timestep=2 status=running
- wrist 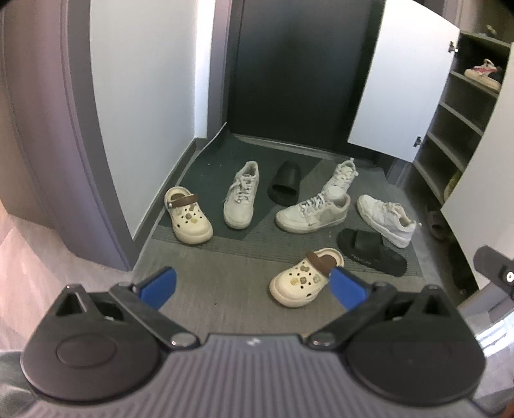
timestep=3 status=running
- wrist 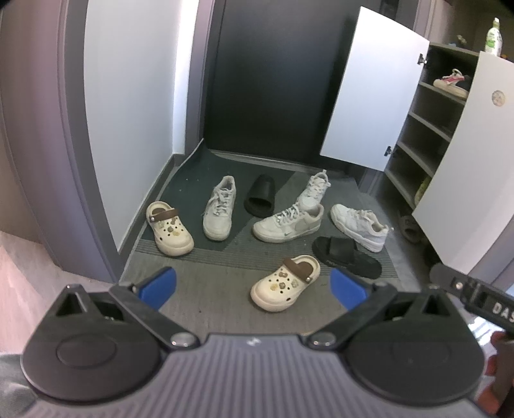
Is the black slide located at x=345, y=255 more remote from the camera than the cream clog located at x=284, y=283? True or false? True
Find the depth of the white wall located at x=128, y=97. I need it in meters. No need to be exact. 0.53 m
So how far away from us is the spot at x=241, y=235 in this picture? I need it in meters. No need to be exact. 0.85 m
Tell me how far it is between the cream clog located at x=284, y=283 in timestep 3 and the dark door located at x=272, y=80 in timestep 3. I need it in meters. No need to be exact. 0.97 m
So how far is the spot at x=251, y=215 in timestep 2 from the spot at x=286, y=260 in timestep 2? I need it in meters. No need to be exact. 0.19 m
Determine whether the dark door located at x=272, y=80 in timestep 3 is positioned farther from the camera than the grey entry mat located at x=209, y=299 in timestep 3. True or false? True
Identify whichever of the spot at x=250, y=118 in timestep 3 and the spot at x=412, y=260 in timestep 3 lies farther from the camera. The spot at x=250, y=118 in timestep 3
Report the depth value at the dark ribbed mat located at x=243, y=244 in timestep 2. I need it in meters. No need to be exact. 0.74 m
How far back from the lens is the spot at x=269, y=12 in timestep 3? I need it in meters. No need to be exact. 0.84 m
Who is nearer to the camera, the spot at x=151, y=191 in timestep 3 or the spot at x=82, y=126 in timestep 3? The spot at x=82, y=126 in timestep 3
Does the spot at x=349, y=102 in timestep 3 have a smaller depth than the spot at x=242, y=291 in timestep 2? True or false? False
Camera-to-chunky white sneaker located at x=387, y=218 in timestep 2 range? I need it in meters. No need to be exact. 0.82 m
